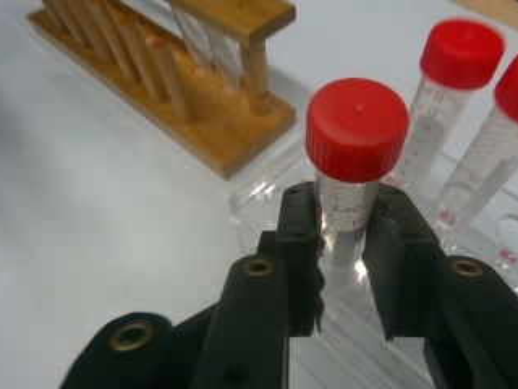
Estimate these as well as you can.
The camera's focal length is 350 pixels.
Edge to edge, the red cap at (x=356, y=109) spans 0.017 m.
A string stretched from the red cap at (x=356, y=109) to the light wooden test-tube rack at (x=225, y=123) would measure 0.180 m.
